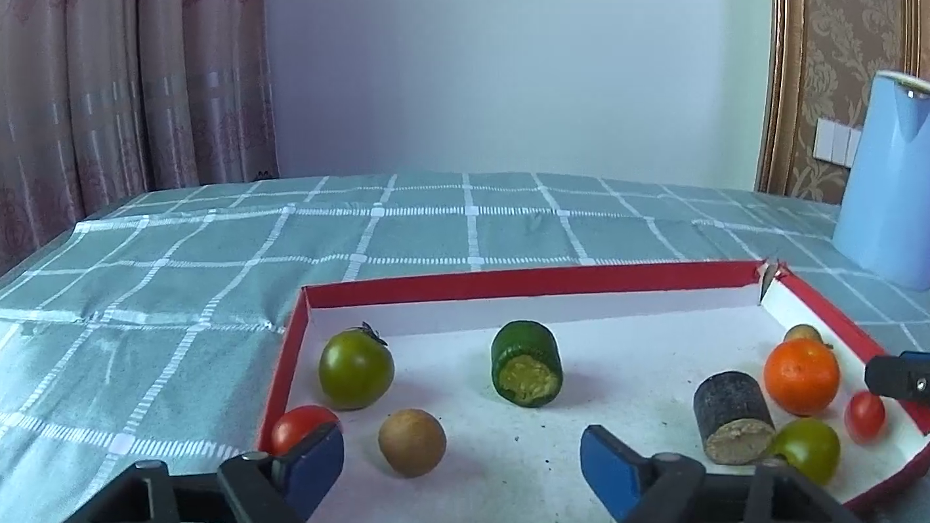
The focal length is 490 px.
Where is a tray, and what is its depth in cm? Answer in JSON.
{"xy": [638, 332], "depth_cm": 28.2}
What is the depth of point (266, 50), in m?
1.097
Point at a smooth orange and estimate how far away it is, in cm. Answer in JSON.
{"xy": [802, 370], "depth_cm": 20.5}
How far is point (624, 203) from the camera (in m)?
0.535
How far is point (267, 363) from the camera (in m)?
0.251
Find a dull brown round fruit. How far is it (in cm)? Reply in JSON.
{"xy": [411, 441], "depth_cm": 17.8}
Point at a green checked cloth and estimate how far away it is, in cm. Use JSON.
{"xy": [134, 340], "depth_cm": 26.5}
